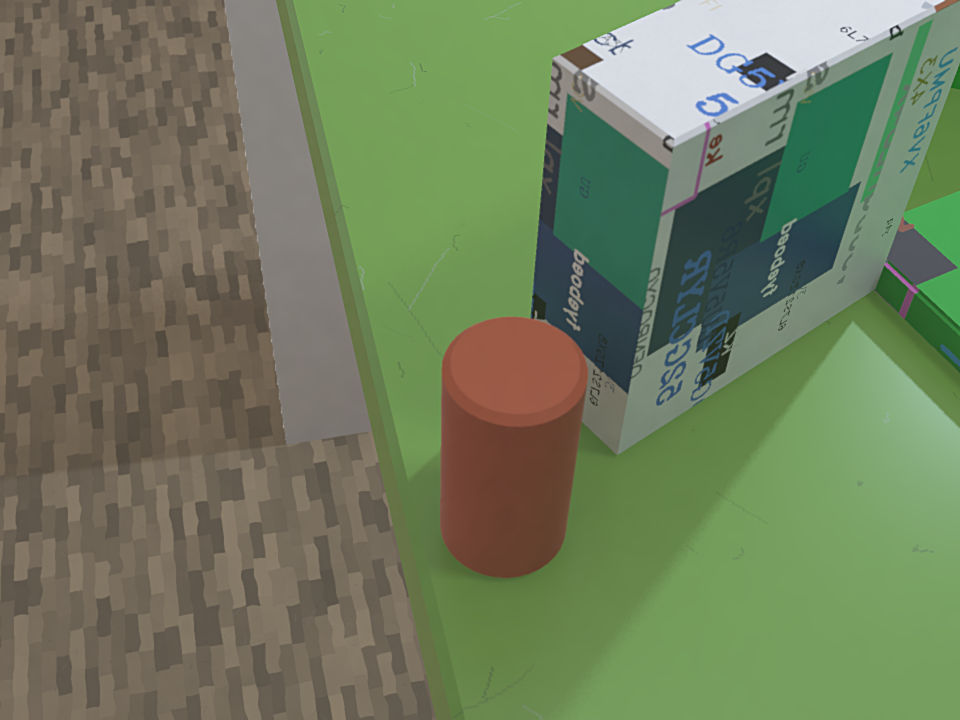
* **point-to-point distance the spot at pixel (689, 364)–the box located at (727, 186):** 4.6 cm
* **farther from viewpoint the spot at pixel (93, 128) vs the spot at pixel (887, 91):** the spot at pixel (93, 128)
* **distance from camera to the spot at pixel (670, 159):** 19.6 cm
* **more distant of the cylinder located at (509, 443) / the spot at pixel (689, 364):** the spot at pixel (689, 364)
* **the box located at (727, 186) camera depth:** 21.3 cm
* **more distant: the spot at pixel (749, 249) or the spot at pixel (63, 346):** the spot at pixel (63, 346)
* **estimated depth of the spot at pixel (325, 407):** 110.5 cm
